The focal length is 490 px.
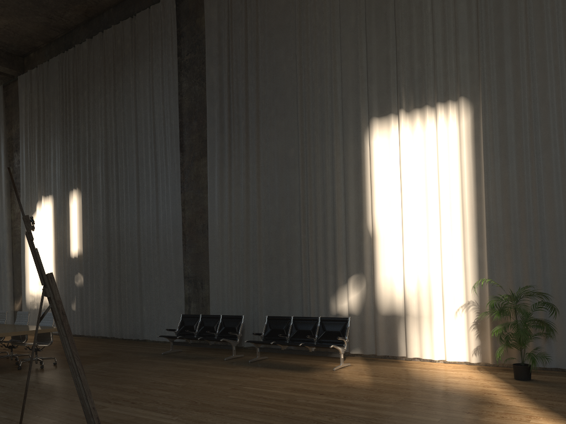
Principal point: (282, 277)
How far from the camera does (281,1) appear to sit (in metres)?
10.1

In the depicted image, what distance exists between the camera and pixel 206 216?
1160 centimetres

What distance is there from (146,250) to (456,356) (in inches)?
318

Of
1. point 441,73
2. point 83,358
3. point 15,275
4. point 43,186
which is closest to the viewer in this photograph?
point 441,73

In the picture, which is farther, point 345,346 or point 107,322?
point 107,322

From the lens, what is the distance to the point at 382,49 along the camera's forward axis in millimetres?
8824

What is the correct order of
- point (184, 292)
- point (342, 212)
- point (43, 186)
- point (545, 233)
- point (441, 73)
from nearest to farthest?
point (545, 233) → point (441, 73) → point (342, 212) → point (184, 292) → point (43, 186)

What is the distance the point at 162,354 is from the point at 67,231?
6.62 metres

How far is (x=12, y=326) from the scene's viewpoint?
9.53 meters

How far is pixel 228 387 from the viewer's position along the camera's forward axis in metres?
6.88

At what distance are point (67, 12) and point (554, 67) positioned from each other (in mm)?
12934

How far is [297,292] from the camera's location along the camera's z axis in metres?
9.94

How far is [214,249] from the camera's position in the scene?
11244 millimetres

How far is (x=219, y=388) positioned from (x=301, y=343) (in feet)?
6.34

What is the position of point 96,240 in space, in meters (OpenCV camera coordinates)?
(-5.32, -1.05, 13.85)

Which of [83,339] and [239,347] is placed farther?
[83,339]

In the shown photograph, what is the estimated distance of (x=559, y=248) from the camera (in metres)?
7.21

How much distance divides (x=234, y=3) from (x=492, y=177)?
278 inches

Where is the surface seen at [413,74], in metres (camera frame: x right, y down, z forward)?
(2.28, -3.55, 8.47)

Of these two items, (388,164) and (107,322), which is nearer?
(388,164)

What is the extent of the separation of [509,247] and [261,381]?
4380mm

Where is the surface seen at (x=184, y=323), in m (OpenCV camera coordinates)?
(-2.16, 1.02, 10.70)

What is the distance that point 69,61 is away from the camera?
47.9ft
